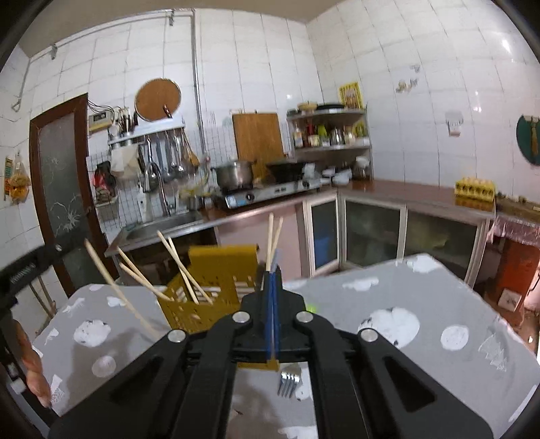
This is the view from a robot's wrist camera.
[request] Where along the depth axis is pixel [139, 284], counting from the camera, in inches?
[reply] 41.9 inches.
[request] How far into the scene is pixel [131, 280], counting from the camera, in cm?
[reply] 93.6 centimetres.
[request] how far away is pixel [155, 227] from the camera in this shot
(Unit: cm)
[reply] 110.3 centimetres.
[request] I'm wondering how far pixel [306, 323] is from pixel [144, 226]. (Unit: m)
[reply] 1.387 metres.
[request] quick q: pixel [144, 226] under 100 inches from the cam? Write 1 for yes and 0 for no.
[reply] 1
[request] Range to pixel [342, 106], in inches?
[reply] 62.2 inches.
